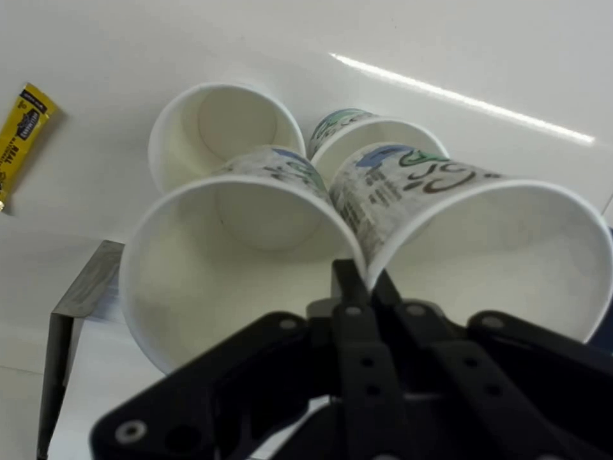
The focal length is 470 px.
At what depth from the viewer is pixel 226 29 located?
333 mm

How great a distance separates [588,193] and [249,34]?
1.016ft

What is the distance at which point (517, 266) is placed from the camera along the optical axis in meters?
0.202

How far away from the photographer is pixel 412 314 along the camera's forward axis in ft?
0.423

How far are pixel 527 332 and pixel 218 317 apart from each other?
5.36 inches

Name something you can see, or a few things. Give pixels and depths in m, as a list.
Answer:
- held cups [221,275]: 0.237 m

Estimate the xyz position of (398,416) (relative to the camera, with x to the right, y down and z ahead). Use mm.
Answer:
(16, 32, 82)

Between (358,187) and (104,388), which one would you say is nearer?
(358,187)

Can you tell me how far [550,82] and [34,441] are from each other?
1.668ft

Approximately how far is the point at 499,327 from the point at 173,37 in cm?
30.3

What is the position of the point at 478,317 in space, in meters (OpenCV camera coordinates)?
(0.045, 0.023, 0.127)

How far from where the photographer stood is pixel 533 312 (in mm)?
196

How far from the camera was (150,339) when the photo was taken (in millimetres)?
174

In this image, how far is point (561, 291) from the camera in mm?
189

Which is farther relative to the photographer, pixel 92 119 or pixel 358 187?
pixel 92 119

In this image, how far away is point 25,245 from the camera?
38.9 cm

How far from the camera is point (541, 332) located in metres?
0.120

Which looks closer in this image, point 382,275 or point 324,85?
point 382,275
